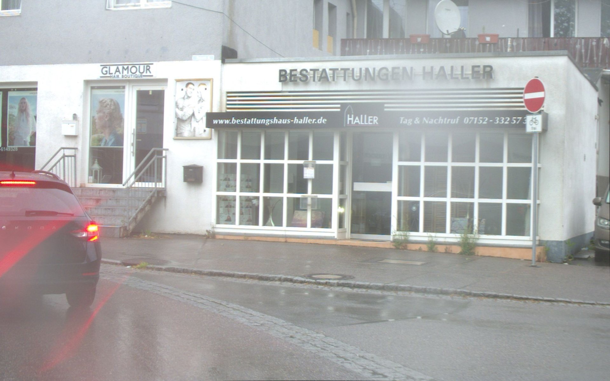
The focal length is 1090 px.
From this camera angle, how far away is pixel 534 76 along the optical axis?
2027cm

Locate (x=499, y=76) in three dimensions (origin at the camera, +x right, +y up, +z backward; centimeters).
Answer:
(371, 208, -2052)

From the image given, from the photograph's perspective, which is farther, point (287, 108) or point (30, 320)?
point (287, 108)

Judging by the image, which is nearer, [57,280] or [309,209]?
[57,280]

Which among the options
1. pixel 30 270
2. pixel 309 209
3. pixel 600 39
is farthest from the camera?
pixel 600 39

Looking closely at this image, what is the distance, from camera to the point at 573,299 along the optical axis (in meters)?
14.8

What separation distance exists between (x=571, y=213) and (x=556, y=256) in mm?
823

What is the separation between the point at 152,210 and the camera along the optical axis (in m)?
22.3

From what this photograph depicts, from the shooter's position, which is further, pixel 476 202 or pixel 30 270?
pixel 476 202

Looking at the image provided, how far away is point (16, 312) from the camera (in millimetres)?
10870

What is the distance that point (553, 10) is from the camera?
34030 mm

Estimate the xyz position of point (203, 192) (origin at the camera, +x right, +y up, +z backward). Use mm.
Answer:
(-2102, -128, -22885)

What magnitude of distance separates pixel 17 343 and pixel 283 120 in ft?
39.7

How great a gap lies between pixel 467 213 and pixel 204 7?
7011 mm

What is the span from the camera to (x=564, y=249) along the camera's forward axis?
20.0 metres

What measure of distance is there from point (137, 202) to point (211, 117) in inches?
94.9

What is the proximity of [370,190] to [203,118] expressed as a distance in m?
3.97

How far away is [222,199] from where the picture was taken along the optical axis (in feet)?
73.3

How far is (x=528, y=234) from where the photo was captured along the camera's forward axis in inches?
810

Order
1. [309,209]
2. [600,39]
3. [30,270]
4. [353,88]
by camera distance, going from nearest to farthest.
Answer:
[30,270] < [353,88] < [309,209] < [600,39]

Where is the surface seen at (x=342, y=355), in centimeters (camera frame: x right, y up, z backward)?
(34, -148, -959)

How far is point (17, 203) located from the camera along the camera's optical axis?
10523 millimetres

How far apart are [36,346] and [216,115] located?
12.7 m
